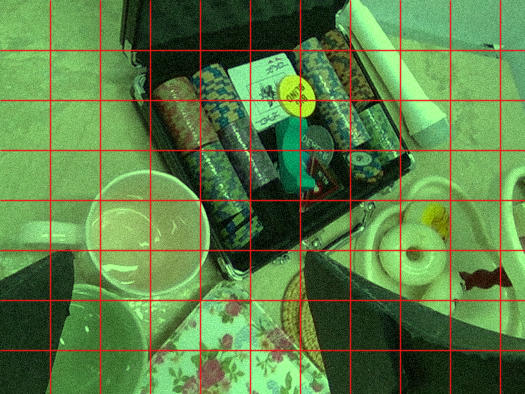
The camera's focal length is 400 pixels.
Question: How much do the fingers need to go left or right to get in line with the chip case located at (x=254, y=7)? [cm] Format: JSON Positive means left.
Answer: {"left_cm": -5.7}

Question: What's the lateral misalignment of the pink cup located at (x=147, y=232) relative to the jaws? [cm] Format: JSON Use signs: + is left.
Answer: {"left_cm": 4.6}

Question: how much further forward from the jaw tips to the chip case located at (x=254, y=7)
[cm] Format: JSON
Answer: {"answer_cm": 33.2}

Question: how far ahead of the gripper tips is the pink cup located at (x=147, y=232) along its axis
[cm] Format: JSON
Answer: {"answer_cm": 12.9}

